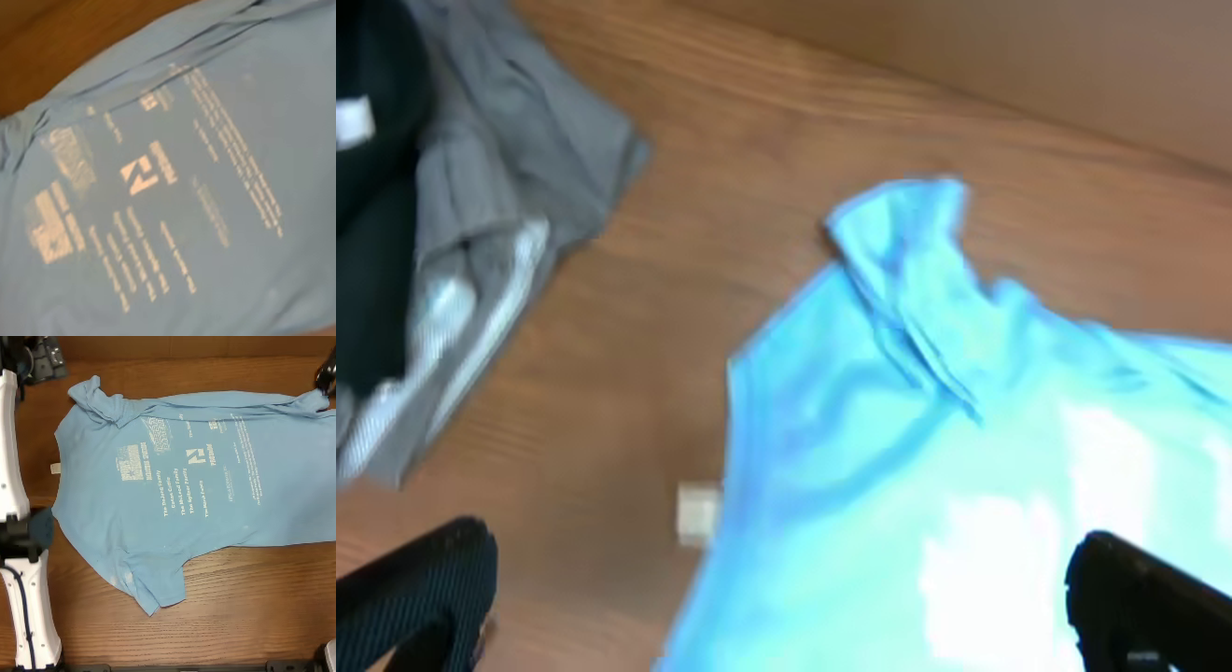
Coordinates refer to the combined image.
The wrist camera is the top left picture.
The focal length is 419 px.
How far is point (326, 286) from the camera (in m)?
0.434
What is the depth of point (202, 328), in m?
0.475
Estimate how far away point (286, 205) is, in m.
0.457
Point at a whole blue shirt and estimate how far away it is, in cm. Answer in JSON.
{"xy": [267, 170], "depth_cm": 46.9}
